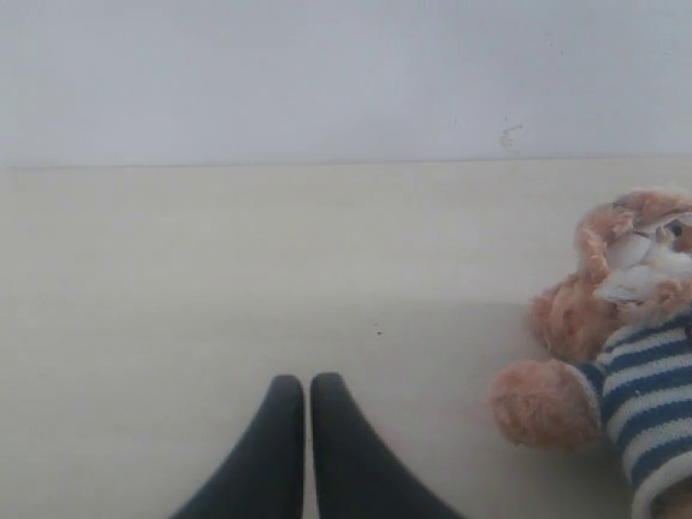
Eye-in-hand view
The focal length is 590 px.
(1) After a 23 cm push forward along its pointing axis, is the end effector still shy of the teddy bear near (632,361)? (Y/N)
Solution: N
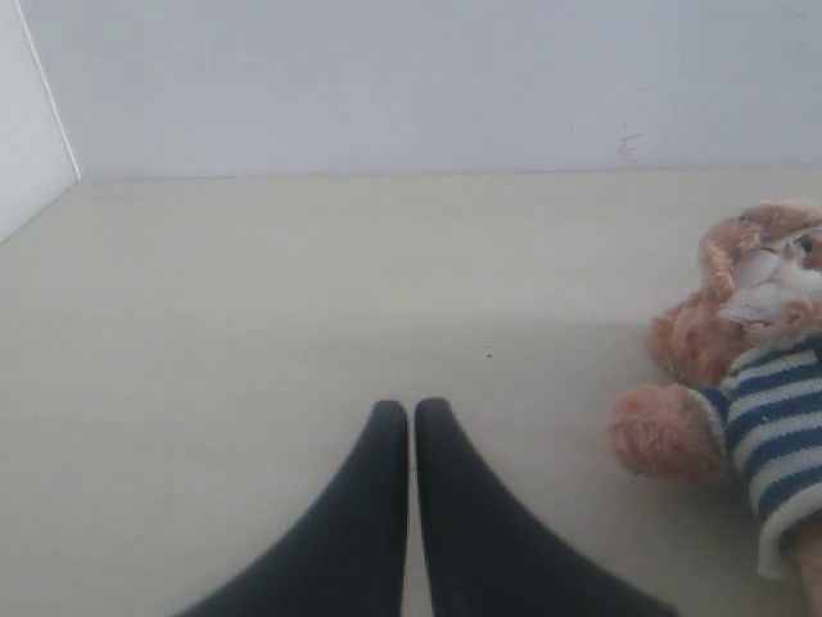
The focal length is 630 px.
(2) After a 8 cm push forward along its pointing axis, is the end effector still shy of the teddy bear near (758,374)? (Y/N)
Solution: Y
